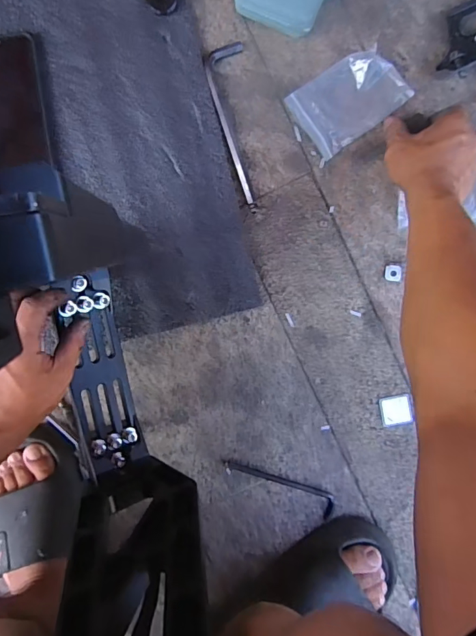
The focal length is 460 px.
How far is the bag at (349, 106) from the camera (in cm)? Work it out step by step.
Edge pixels: (301, 131), (394, 66)
True size ~ 12.2 cm
Apparent size = sqrt((394 - 301)**2 + (131 - 66)**2) = 113 px
Distance from the camera = focal length * true size / apparent size = 460 * 12.2 / 113 = 49.7 cm
